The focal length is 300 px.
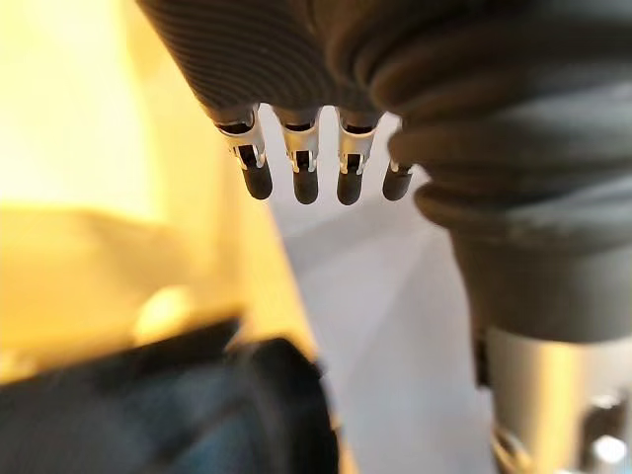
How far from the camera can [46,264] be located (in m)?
0.09

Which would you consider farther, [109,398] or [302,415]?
[302,415]

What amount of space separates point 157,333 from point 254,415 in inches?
2.22

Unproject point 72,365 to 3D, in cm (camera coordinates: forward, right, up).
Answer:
(9.1, -7.6, -3.5)

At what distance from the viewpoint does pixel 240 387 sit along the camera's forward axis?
13.6cm

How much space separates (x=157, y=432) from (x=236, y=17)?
0.398 ft

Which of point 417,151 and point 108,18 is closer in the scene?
point 417,151

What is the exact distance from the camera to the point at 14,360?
77 millimetres

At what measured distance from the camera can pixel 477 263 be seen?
0.190 feet

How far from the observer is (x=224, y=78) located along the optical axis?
80 mm

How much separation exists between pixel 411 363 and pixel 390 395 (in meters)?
0.07

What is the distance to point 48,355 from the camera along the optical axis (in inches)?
3.37

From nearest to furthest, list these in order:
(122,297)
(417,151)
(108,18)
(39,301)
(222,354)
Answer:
(417,151) → (39,301) → (122,297) → (222,354) → (108,18)

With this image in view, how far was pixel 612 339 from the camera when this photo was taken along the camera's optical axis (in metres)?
0.05

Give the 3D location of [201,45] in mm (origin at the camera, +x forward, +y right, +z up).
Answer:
(69, -28, 47)

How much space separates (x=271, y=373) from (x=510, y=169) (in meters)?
0.14

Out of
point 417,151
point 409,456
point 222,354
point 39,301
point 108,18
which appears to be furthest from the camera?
point 409,456

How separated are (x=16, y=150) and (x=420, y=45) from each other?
0.13 meters

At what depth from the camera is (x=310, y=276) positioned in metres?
0.58

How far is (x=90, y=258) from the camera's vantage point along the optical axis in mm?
109

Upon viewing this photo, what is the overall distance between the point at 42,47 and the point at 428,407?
2.067ft

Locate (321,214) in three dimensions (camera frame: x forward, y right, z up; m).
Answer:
(0.592, -0.005, 0.067)

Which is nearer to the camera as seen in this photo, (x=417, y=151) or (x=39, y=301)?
(x=417, y=151)
